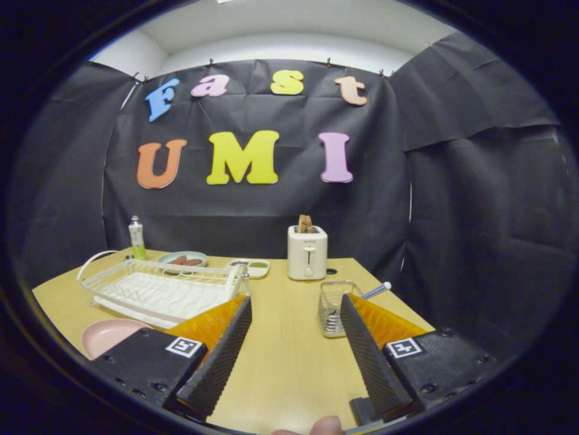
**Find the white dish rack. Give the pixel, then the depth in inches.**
(164, 290), 16.2 inches

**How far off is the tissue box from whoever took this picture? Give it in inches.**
Not in frame

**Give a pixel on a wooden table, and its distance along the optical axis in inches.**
(287, 356), 9.0 inches

